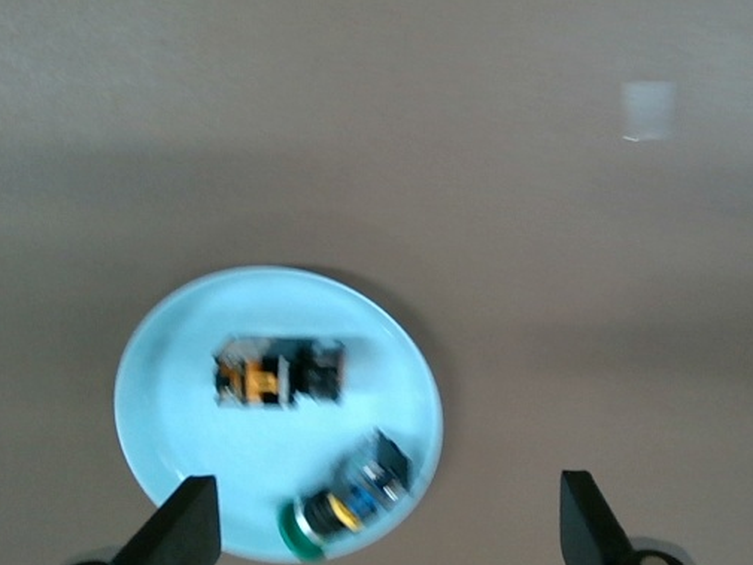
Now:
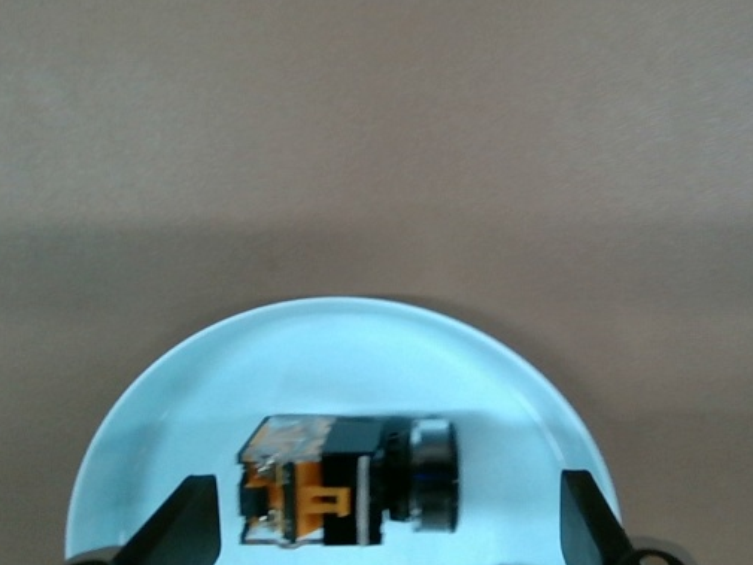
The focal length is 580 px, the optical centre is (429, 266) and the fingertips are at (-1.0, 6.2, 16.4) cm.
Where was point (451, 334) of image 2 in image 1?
[342, 292]
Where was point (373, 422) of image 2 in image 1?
[295, 342]
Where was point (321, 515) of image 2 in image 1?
[262, 392]
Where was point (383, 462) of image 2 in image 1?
[297, 364]
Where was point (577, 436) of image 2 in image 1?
[416, 356]
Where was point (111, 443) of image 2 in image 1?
[139, 348]
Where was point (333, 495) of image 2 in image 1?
[269, 382]
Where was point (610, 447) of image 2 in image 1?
[442, 363]
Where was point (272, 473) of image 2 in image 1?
[234, 368]
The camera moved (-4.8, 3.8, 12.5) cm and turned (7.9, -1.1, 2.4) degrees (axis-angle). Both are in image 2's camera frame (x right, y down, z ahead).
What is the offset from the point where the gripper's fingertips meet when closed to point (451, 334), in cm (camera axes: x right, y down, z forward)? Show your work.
In image 1: (342, 292)
Lens distortion: small
With the camera's turn undone = (342, 292) rotated by (-7.9, 1.1, -2.4) degrees = (355, 376)
Shift in x = 355 − 451 = -96 px
Pixels from centre = 355 − 429 = -74 px
Depth = (focal length × move right − pixels from centre × move ahead) / shift = (580 × (-4.8) − (-74) × 12.5) / (-96) = (-2784 − (-925)) / (-96) = -1859 / (-96) = 19.4 cm
Right of the camera = (x − centre x) × depth / focal length = (451 − 429) × 19.4 / 580 = 0.7 cm
Down from the camera = (y − centre y) × depth / focal length = (334 − 266) × 19.4 / 580 = 2.3 cm
Offset = (right, down, depth) − fingertips = (0.7, 2.3, 19.4) − (-1.0, 6.2, 16.4) = (1.7, -3.9, 3.0) cm
Between the fingers? no
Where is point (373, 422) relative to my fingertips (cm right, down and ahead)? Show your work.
In image 1: (295, 342)
Lens distortion: small
With the camera's turn undone = (295, 342) rotated by (-7.9, 1.1, -2.4) degrees = (308, 430)
Shift in x = 308 − 373 = -65 px
Pixels from centre = 308 − 429 = -121 px
Depth = (focal length × move right − pixels from centre × move ahead) / shift = (580 × (-4.8) − (-121) × 12.5) / (-65) = (-2784 − (-1512.5)) / (-65) = -1271.5 / (-65) = 19.6 cm
Right of the camera = (x − centre x) × depth / focal length = (373 − 429) × 19.6 / 580 = -1.9 cm
Down from the camera = (y − centre y) × depth / focal length = (422 − 266) × 19.6 / 580 = 5.3 cm
Offset = (right, down, depth) − fingertips = (-1.9, 5.3, 19.6) − (-1.0, 6.2, 16.4) = (-0.9, -0.9, 3.2) cm
Between the fingers? no
